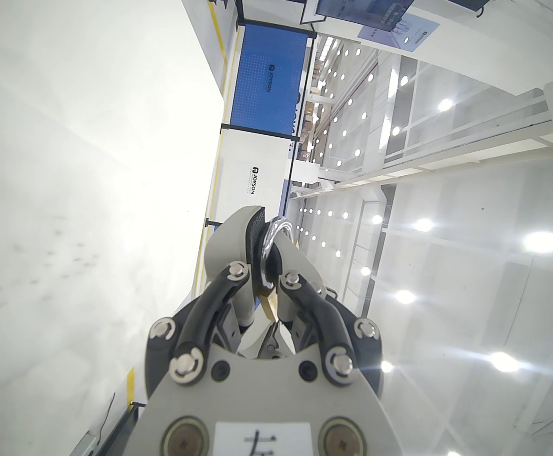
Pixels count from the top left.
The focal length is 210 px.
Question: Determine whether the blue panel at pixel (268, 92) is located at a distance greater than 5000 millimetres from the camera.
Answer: No

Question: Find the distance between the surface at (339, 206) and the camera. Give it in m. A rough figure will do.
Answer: The distance from the camera to the surface at (339, 206) is 10.61 metres.

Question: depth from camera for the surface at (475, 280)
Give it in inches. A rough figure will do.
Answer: From the viewpoint of this photo, the surface at (475, 280) is 215 inches away.

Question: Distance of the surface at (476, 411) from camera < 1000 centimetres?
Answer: Yes

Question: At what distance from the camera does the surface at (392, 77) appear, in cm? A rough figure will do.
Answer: The surface at (392, 77) has a depth from the camera of 858 centimetres.

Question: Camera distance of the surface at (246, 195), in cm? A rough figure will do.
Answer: The surface at (246, 195) appears at a camera distance of 304 centimetres.

